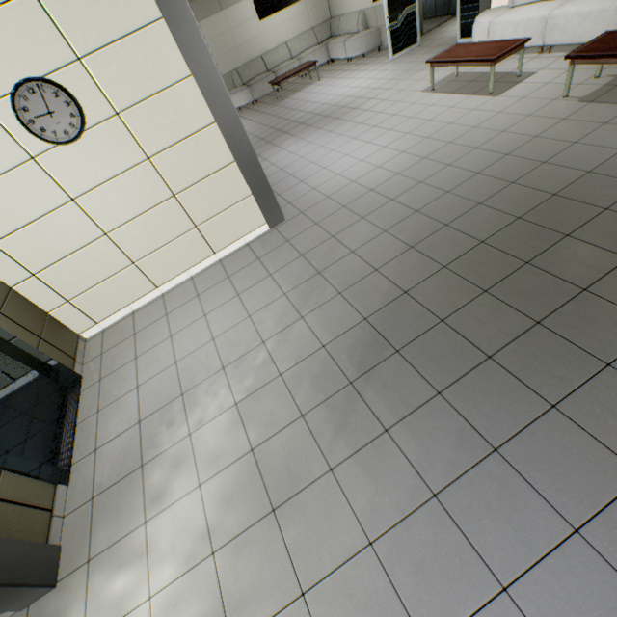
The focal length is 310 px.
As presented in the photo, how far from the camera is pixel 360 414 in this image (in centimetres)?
248

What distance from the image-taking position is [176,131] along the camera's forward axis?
3.71 metres

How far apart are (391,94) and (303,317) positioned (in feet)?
21.6

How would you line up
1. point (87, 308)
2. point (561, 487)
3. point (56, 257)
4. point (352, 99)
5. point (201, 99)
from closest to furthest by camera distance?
point (561, 487), point (201, 99), point (56, 257), point (87, 308), point (352, 99)

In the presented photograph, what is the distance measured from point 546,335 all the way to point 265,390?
238cm

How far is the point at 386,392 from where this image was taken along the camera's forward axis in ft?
8.27

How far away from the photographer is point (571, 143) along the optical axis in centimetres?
383

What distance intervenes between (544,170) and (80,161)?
537 cm

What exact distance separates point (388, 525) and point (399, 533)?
0.07 metres

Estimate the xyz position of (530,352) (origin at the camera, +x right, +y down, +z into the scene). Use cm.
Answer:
(169, 33, 235)

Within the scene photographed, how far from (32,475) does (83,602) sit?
3.71ft

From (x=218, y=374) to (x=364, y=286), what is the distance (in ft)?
6.02

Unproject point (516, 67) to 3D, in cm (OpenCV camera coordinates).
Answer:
(393, -455, 583)

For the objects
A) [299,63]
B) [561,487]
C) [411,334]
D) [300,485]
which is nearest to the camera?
[561,487]

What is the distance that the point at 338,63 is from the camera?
11.3 m

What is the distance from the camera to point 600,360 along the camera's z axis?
216 cm

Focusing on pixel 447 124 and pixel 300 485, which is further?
pixel 447 124

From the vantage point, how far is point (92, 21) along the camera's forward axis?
295 centimetres

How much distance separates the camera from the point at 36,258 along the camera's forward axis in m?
3.79

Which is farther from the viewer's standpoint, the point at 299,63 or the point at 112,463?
the point at 299,63

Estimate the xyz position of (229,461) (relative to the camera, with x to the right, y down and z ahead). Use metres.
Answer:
(-0.66, 1.28, 2.58)

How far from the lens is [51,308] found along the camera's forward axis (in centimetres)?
418
